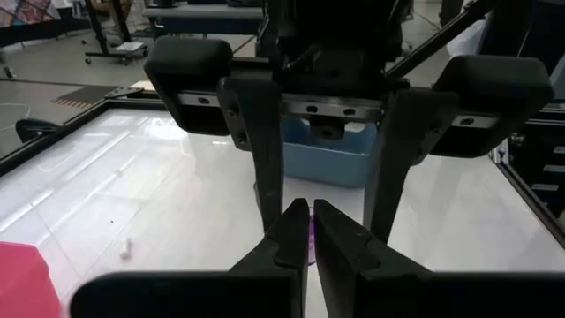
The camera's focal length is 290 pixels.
Operator: Need the farther of the spot at pixel (500, 267) and the spot at pixel (419, 102) from the camera.
Robot: The spot at pixel (500, 267)
Operator: Need depth of the spot at pixel (51, 185) from the camera.
Robot: 15.4 in
Operator: Camera-to-spot at pixel (18, 100) range?
Robot: 111.4 in
Operator: What's the camera's distance to the spot at pixel (199, 44)?
Robot: 5.5 in
Operator: How far is the spot at pixel (419, 102) to the spot at pixel (199, 44)?
Robot: 4.2 in
Operator: What margin of depth does the spot at pixel (156, 145) have over the spot at pixel (372, 223)?
Robot: 14.1 in
